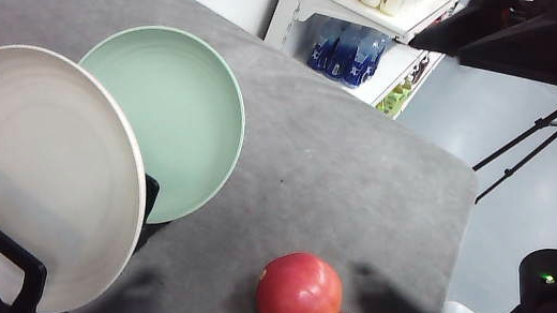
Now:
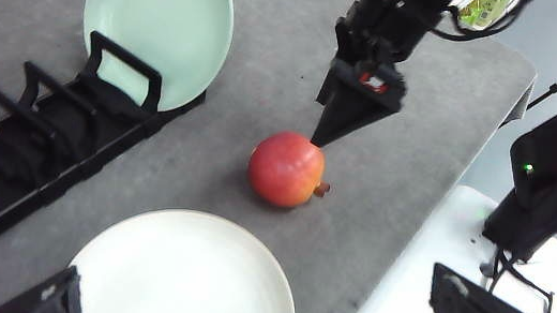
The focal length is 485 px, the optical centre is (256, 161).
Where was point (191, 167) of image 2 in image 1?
[185, 292]
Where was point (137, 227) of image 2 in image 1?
out of view
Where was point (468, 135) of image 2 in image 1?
[444, 245]
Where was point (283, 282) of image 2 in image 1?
out of view
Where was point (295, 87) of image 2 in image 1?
[277, 191]
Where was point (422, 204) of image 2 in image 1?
out of view
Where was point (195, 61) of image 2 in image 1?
[191, 168]
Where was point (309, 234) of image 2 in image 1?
out of view
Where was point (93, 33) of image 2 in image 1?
hidden
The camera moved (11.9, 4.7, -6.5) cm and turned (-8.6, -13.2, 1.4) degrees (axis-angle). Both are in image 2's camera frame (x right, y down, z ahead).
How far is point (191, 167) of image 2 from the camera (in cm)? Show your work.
In image 1: (185, 292)
Lens distortion: small
Corrected for the turn = (185, 292) rotated by (8.6, 13.2, -1.4) degrees = (300, 216)
Disparity in x = 300 − 191 = 109 px
Pixels from centre = 300 − 256 = 44 px
Depth = (focal length × move right − pixels from centre × move ahead) ÷ disparity = (485 × 11.9 − 44 × (-6.5)) ÷ 109 = (5771.5 − (-286)) ÷ 109 = 6057.5 ÷ 109 = 55.6 cm
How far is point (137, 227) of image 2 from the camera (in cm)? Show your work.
In image 1: out of view, so can't triangulate
Depth by eye ≈ 46.9 cm
